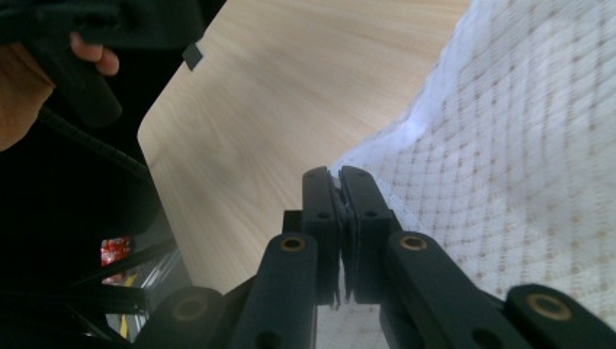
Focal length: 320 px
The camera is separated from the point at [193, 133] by 284 millimetres.
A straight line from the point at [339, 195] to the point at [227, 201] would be 136 millimetres long.
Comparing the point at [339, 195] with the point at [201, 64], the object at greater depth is the point at [201, 64].
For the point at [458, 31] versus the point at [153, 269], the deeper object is the point at [153, 269].
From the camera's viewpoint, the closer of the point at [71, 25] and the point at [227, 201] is the point at [71, 25].
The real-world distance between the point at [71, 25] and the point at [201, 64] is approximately 216 millimetres.
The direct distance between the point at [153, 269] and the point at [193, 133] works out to 1406 millimetres.
